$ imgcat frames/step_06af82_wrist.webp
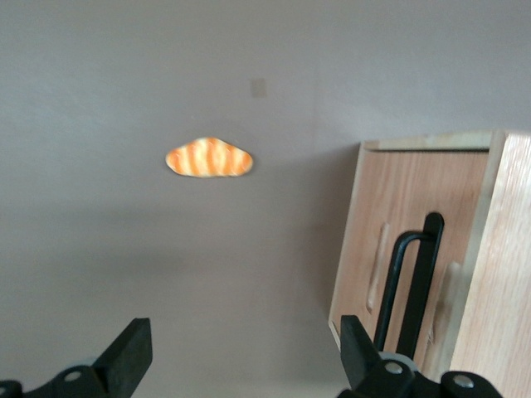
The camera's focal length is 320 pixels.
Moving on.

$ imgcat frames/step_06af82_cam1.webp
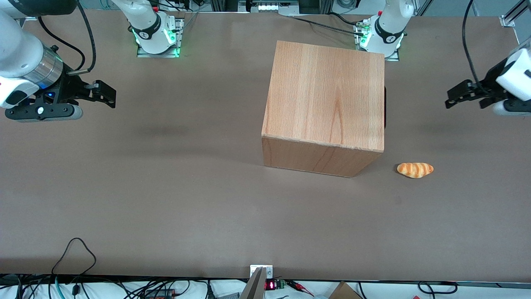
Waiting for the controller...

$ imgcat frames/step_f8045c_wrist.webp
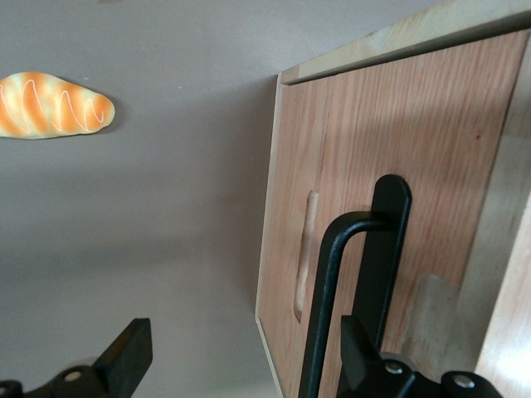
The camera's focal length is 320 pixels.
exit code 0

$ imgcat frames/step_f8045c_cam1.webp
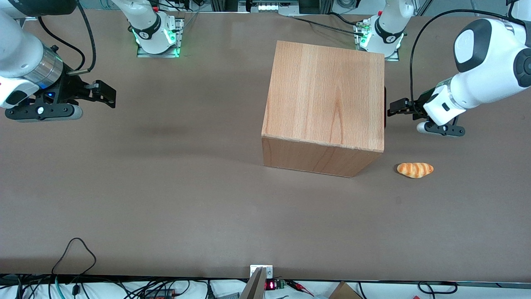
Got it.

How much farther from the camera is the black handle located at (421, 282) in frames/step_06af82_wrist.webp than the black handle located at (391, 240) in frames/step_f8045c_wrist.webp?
5.9 inches
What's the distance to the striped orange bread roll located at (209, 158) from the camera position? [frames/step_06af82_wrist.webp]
19.8 inches
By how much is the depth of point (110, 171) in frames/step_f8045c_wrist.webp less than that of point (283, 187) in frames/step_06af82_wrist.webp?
7.2 inches
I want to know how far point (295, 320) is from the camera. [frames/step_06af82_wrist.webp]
23.2 inches
